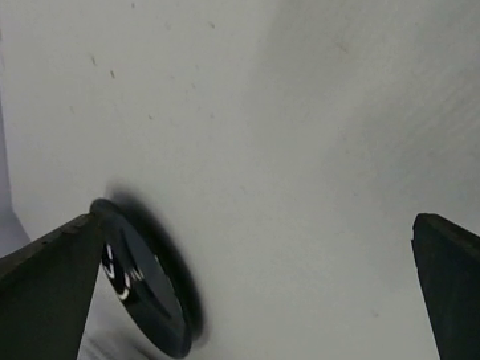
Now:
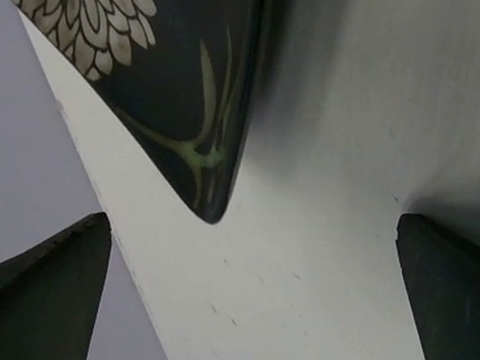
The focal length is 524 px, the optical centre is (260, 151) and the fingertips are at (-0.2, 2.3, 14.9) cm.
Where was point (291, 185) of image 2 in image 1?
out of view
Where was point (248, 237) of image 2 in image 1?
out of view
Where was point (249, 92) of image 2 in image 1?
out of view
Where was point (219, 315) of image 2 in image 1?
[97, 67]
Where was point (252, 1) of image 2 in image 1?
out of view
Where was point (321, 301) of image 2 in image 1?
[227, 53]
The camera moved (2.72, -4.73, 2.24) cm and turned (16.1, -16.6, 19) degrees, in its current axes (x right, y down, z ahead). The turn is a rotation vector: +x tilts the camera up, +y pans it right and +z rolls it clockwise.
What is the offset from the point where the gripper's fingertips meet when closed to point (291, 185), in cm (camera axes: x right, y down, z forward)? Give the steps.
Same point in image 1: out of view, so can't triangulate
Depth ≈ 20.0 cm
Right of the camera = (x - centre x) * depth / focal length = (291 - 260) * 20.0 / 524 = 1.2 cm
Down from the camera = (y - centre y) * depth / focal length = (185 - 151) * 20.0 / 524 = 1.3 cm
From the fingertips = (right, down, depth) - fingertips = (1.2, 1.3, 20.0) - (-0.2, 2.3, 14.9) = (1.4, -1.0, 5.1) cm
Between the fingers? no
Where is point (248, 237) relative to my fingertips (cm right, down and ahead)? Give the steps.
Same point in image 1: out of view, so can't triangulate
Depth ≈ 25.8 cm
Right of the camera = (x - centre x) * depth / focal length = (248 - 260) * 25.8 / 524 = -0.6 cm
Down from the camera = (y - centre y) * depth / focal length = (237 - 151) * 25.8 / 524 = 4.2 cm
From the fingertips = (right, down, depth) - fingertips = (-0.6, 4.2, 25.8) - (-0.2, 2.3, 14.9) = (-0.4, 1.9, 10.9) cm
Between the fingers? no
